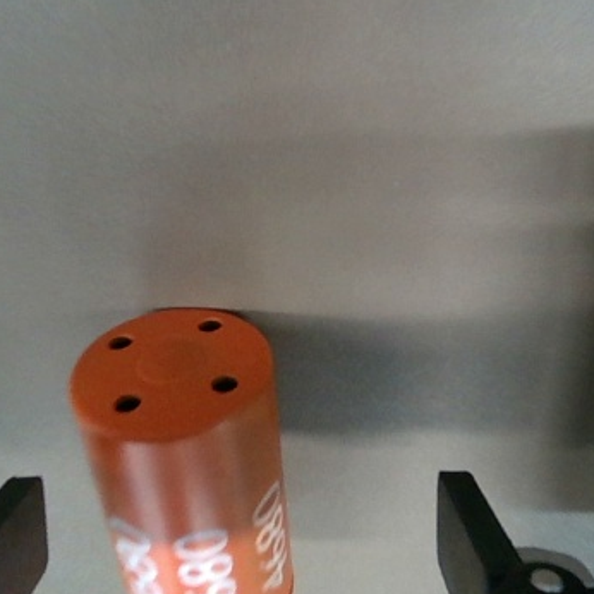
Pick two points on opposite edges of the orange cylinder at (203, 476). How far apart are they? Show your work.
True span ≈ 4.0 cm
Opposite edges: (99, 487), (280, 468)
Span in pixels = √((280 − 99)² + (487 − 468)²) = 182 px
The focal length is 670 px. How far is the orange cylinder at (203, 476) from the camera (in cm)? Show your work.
Distance = focal length × true span ÷ span in pixels = 670 × 4.0 ÷ 182 = 14.7 cm
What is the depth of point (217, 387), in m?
0.146
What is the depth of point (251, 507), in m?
0.148
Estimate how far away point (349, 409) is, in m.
0.179
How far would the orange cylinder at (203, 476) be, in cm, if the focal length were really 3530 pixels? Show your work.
Distance = focal length × true span ÷ span in pixels = 3530 × 4.0 ÷ 182 = 77.6 cm
